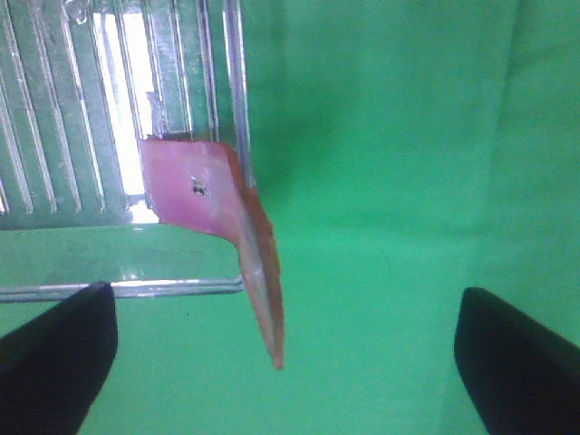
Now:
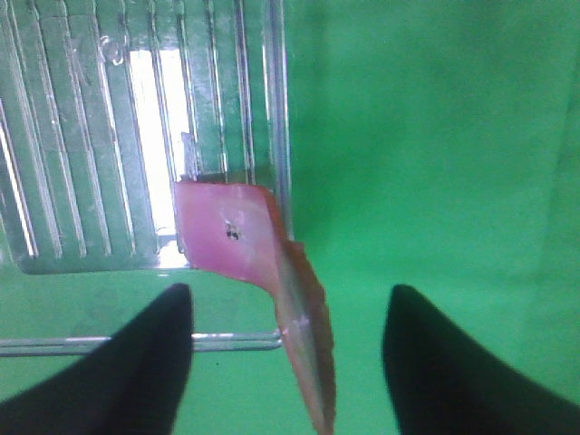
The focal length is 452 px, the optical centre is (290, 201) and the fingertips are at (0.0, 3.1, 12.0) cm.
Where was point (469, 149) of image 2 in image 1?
[419, 111]
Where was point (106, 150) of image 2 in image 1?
[73, 108]
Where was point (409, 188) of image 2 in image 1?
[364, 146]
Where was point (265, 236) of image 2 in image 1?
[229, 192]
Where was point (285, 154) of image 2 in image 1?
[244, 111]
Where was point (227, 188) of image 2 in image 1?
[192, 145]
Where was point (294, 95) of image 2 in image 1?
[255, 57]
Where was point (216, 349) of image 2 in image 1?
[183, 293]
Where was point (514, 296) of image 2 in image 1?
[460, 247]
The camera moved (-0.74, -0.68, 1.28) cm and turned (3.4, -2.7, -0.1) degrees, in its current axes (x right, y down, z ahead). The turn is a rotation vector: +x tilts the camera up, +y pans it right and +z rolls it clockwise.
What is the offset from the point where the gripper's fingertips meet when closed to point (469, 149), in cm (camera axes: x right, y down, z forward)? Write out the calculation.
Match in image 1: (419, 111)
Lens distortion: small
Corrected for the turn = (419, 111) rotated by (-3.4, 2.7, 0.1) degrees = (441, 138)
Disparity in x = 441 - 469 = -28 px
Pixels from centre = 441 - 290 = 151 px
Depth = (focal length · move right - pixels from centre · move ahead) / disparity = (452 · (-0.74) - 151 · 1.28) / (-28) = (-334.48 - 193.28) / (-28) = -527.76 / (-28) = 18.8 cm
Right of the camera = (x - centre x) · depth / focal length = (469 - 290) · 18.8 / 452 = 7.4 cm
Down from the camera = (y - centre y) · depth / focal length = (149 - 201) · 18.8 / 452 = -2.2 cm
From the fingertips = (right, down, depth) - fingertips = (7.4, -2.2, 18.8) - (0.0, 3.1, 12.0) = (7.4, -5.3, 6.8) cm
Between the fingers? no
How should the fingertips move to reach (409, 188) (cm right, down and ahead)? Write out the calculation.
Match in image 1: (364, 146)
Lens distortion: small
Corrected for the turn = (364, 146) rotated by (-3.4, 2.7, 0.1) degrees = (386, 173)
Disparity in x = 386 - 409 = -23 px
Pixels from centre = 386 - 290 = 96 px
Depth = (focal length · move right - pixels from centre · move ahead) / disparity = (452 · (-0.74) - 96 · 1.28) / (-23) = (-334.48 - 122.88) / (-23) = -457.36 / (-23) = 19.9 cm
Right of the camera = (x - centre x) · depth / focal length = (409 - 290) · 19.9 / 452 = 5.2 cm
Down from the camera = (y - centre y) · depth / focal length = (188 - 201) · 19.9 / 452 = -0.6 cm
From the fingertips = (right, down, depth) - fingertips = (5.2, -0.6, 19.9) - (0.0, 3.1, 12.0) = (5.2, -3.7, 7.9) cm
Between the fingers? no
